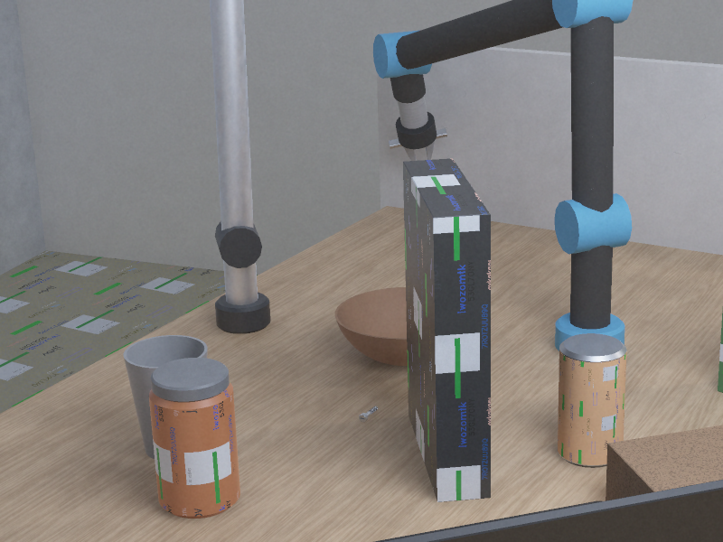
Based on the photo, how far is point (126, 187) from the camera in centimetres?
454.8

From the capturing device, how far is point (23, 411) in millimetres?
1540

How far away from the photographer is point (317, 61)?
4.13m

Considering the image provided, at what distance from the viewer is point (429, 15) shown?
3.94m

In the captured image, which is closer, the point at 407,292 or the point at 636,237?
the point at 407,292

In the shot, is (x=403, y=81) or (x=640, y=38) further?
(x=640, y=38)

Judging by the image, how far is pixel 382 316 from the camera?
5.608 feet

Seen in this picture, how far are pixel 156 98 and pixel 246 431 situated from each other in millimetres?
3050

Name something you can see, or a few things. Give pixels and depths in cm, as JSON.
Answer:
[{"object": "can", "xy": [590, 397], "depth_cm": 134.4}]

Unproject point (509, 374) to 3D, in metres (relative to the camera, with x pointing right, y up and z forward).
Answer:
(0.172, -0.121, 1.593)

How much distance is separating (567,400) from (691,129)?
0.70 meters

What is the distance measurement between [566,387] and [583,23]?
422 mm

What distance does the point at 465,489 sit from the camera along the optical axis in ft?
4.32

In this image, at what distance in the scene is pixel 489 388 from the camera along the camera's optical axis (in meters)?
1.28

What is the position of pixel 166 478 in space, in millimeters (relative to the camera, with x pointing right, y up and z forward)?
(-184, -196, 1293)

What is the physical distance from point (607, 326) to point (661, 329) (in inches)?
4.40

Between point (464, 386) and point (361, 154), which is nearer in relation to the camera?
point (464, 386)

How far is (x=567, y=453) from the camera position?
1.38 meters
